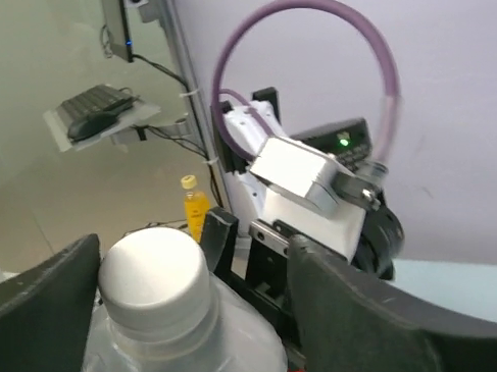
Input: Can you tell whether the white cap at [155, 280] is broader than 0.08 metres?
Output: no
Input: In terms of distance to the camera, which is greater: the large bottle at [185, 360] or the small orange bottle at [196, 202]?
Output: small orange bottle
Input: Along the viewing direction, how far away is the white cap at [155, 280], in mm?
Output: 132
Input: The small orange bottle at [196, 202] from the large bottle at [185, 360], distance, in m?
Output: 0.692
